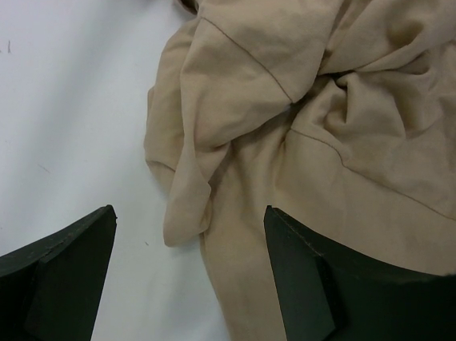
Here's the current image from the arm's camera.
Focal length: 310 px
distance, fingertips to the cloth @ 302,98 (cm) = 12.1
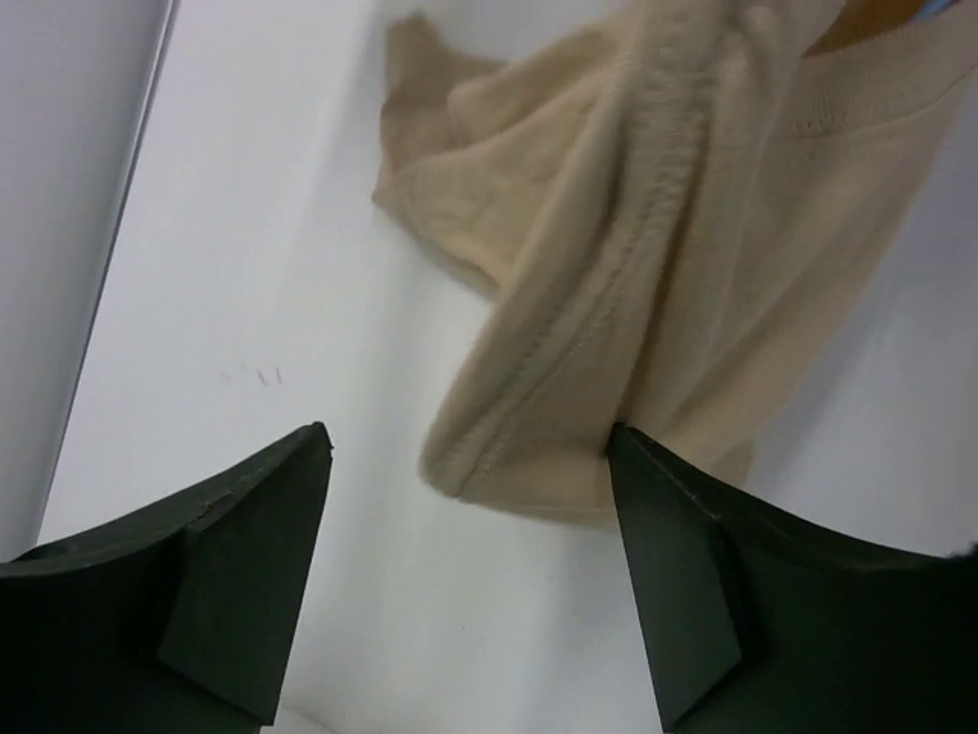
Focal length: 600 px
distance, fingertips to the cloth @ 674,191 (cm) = 7.5
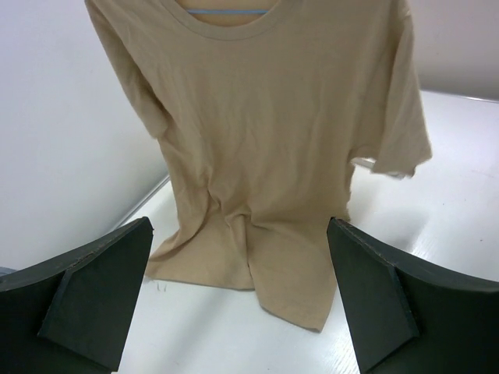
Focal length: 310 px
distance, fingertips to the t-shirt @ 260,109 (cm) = 33.1
